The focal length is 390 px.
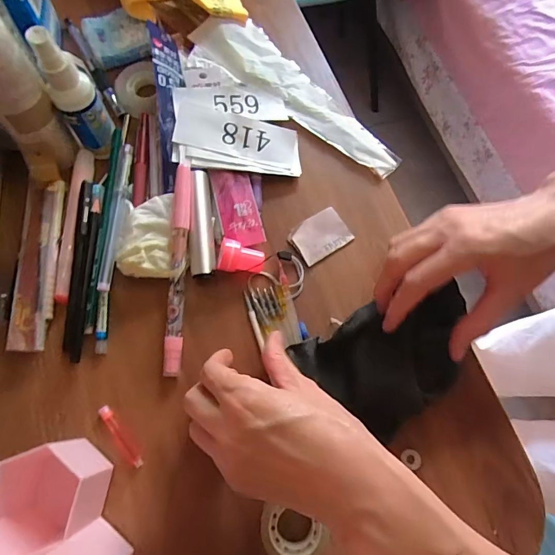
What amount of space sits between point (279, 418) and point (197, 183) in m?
0.210

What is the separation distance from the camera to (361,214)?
1.170 feet

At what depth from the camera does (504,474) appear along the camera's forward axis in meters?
0.294

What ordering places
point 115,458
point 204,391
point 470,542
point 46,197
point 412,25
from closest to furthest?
point 470,542
point 204,391
point 115,458
point 46,197
point 412,25

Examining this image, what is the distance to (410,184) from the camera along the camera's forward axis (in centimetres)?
137.6

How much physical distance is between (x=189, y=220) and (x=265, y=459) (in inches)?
7.75

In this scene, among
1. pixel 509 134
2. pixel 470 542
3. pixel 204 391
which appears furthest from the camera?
pixel 509 134

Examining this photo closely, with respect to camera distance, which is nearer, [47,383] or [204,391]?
[204,391]

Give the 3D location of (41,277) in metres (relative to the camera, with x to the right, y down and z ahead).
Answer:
(-0.192, 0.000, 0.316)

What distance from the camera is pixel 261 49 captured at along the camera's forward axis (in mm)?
412

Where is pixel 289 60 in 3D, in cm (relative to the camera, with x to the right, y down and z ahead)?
(1.3, -23.1, 41.5)

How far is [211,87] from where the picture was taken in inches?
14.80

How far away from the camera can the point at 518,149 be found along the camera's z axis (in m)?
0.909

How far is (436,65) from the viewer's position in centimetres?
105.3

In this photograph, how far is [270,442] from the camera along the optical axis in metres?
0.217

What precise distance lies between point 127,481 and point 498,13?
114.0 centimetres

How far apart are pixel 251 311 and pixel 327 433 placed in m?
0.132

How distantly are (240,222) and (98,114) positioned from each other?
0.494 ft

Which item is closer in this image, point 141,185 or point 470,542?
point 470,542

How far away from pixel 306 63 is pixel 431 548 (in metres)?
0.427

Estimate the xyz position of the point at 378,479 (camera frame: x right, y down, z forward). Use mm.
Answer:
(53, 106, 205)

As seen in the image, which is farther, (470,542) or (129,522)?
(129,522)

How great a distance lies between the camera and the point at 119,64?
1.333 ft
